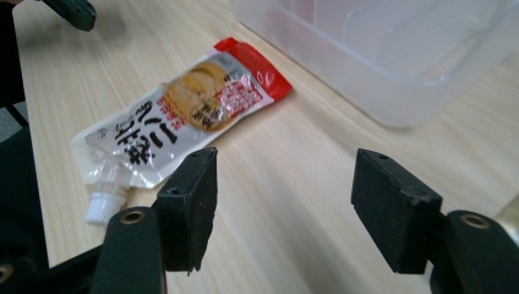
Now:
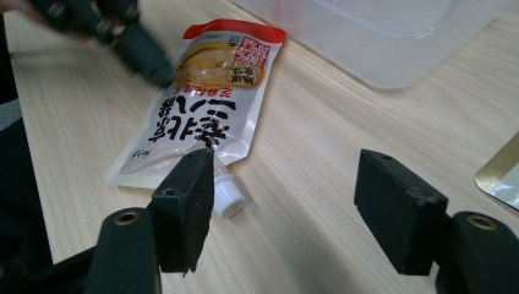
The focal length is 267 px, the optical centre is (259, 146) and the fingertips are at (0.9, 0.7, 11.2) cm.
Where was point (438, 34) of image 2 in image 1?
[450, 83]
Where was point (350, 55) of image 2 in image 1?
[359, 91]
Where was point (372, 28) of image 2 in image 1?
[381, 71]
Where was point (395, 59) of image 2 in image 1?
[405, 102]
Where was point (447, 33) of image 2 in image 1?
[460, 78]
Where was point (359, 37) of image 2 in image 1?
[368, 76]
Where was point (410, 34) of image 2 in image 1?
[419, 80]
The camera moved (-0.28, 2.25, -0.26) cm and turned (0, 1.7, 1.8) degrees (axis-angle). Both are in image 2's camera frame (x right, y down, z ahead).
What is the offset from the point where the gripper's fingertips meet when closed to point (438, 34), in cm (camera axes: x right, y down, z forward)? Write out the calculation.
Match in image 1: (450, 83)
Lens distortion: small
With the camera's turn undone = (450, 83) rotated by (0, -1.7, -1.8) degrees = (436, 79)
Parallax in y = 79 - 34 = 45 px
Pixels from centre = 79 - 146 = -67 px
Depth = (focal length * move down - pixels from centre * move ahead) / parallax = (267 * 2.25 - (-67) * (-0.26)) / 45 = (600.75 - 17.42) / 45 = 583.33 / 45 = 13.0 cm
Right of the camera = (x - centre x) * depth / focal length = (438 - 259) * 13.0 / 267 = 8.7 cm
Down from the camera = (y - centre y) * depth / focal length = (34 - 146) * 13.0 / 267 = -5.5 cm
Offset = (right, down, depth) - fingertips = (8.7, -5.5, 13.0) - (0.9, 0.7, 11.2) = (7.8, -6.2, 1.8) cm
Between the fingers? no
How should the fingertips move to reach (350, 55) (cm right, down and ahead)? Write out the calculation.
Match in image 1: (359, 91)
Lens distortion: small
With the camera's turn undone = (359, 91) rotated by (0, -1.7, -1.8) degrees = (348, 89)
Parallax in y = 89 - 55 = 34 px
Pixels from centre = 89 - 146 = -57 px
Depth = (focal length * move down - pixels from centre * move ahead) / parallax = (267 * 2.25 - (-57) * (-0.26)) / 34 = (600.75 - 14.82) / 34 = 585.93 / 34 = 17.2 cm
Right of the camera = (x - centre x) * depth / focal length = (350 - 259) * 17.2 / 267 = 5.9 cm
Down from the camera = (y - centre y) * depth / focal length = (55 - 146) * 17.2 / 267 = -5.9 cm
Offset = (right, down, depth) - fingertips = (5.9, -5.9, 17.2) - (0.9, 0.7, 11.2) = (5.0, -6.6, 6.0) cm
Between the fingers? no
